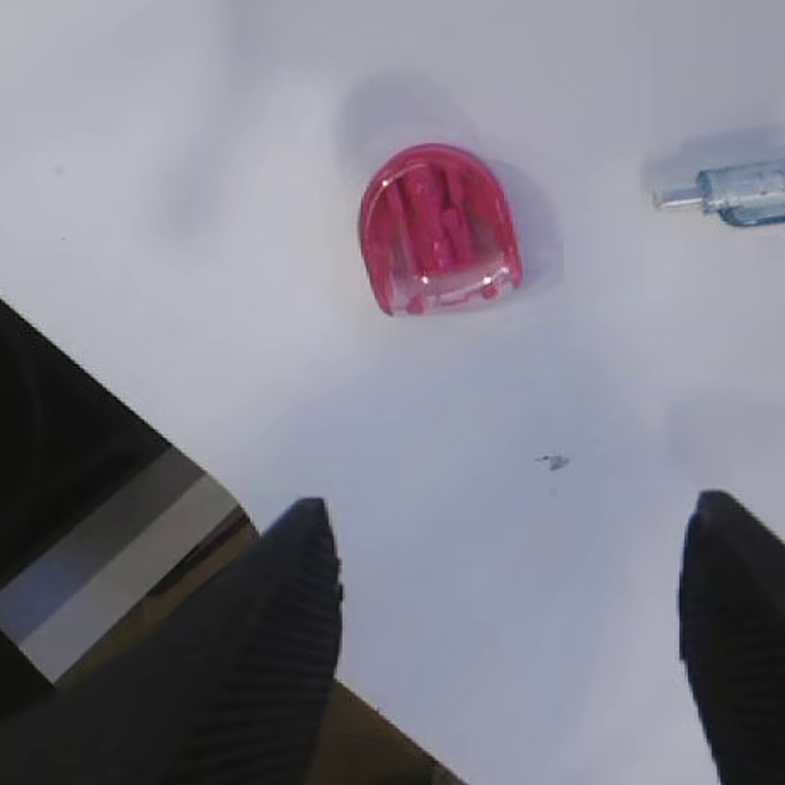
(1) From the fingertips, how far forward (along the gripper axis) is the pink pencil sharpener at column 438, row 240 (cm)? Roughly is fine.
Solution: Around 9 centimetres to go.
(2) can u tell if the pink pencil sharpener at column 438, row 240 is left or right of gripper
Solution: Easy: left.
